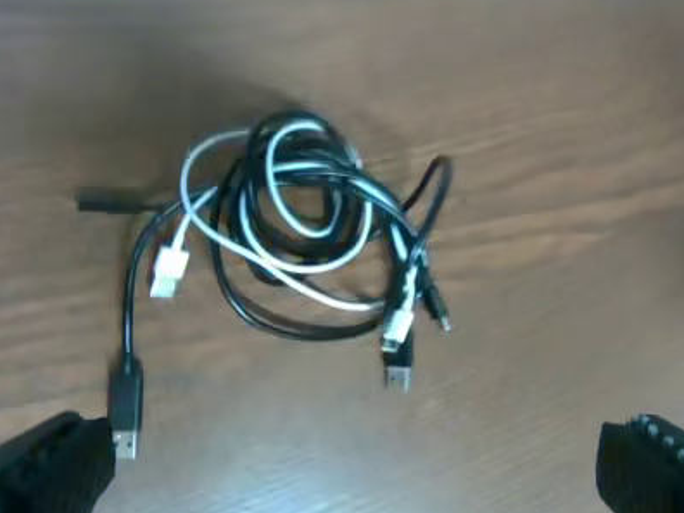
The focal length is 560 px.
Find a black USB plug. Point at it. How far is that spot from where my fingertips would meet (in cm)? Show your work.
Where the fingertips would meet: at (354, 448), depth ≈ 9.5 cm
Black USB plug: at (126, 377), depth ≈ 26.7 cm
Forward = object depth - fingertip depth = 26.7 - 9.5 = 17.2 cm
Right of the fingertips ≈ -11.0 cm
Down from the fingertips ≈ 2.7 cm
Straight-line distance = √(forward² + right² + down²) = √(17.2² + (-11.0)² + 2.7²) = 20.6 cm
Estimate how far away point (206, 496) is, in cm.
26.9
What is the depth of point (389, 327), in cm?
29.6
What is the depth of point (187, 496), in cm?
26.7
